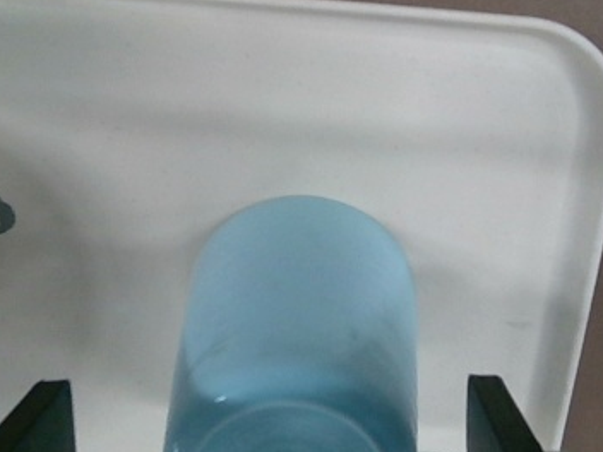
Is the gripper going to be short of the tray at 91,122 even after moving 0.1 m in the direction it points? Answer yes or no.
no

Left or right: which way must the jaws travel to line up with the tray?
left

What's the lateral misalignment of the light blue cup at 293,410 relative to the jaws?
0.006 m right

